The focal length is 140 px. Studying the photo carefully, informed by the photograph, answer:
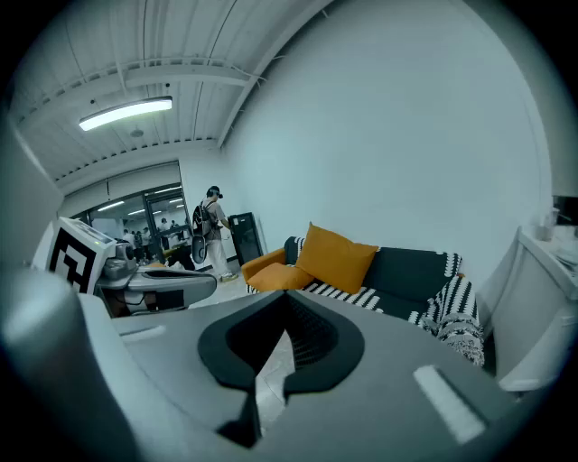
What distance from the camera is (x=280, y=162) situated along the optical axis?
1422mm

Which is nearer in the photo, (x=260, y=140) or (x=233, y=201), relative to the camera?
(x=260, y=140)

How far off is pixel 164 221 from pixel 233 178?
5.944 feet

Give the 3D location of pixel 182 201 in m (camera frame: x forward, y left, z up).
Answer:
(2.538, 2.324, 0.576)

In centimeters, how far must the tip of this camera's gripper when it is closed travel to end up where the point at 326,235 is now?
90.0

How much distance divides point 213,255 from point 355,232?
211.4 cm

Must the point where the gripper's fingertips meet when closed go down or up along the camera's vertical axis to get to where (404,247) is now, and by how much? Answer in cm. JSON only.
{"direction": "down", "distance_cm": 7.0}

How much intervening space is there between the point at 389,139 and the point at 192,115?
2.711 metres

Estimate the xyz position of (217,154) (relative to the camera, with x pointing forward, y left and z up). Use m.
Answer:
(2.642, 1.601, 1.636)

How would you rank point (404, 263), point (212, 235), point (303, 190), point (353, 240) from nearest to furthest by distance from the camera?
point (404, 263) → point (353, 240) → point (303, 190) → point (212, 235)

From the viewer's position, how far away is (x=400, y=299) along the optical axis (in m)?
0.643

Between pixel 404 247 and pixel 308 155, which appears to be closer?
pixel 404 247

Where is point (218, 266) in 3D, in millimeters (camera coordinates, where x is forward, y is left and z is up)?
(2127, 1201, -657)

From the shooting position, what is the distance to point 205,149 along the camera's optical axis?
2474mm

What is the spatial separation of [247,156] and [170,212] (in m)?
2.124

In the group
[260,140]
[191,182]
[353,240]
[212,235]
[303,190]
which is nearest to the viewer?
[353,240]

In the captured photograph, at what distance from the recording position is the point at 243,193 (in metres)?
2.481

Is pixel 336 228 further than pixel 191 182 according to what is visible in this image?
No

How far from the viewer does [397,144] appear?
57.2 centimetres

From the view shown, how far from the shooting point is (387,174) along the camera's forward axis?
0.676m

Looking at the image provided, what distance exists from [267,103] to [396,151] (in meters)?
1.535

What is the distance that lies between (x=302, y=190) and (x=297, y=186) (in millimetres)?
72

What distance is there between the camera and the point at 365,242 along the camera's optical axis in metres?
0.915

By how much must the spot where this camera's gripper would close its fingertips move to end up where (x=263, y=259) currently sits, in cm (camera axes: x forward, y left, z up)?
(134.0, 27.2, -28.8)

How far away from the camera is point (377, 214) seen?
79.3 centimetres

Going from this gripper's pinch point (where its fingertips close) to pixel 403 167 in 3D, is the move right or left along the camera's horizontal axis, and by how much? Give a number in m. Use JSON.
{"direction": "right", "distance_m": 0.641}

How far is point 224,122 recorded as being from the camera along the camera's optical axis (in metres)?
2.069
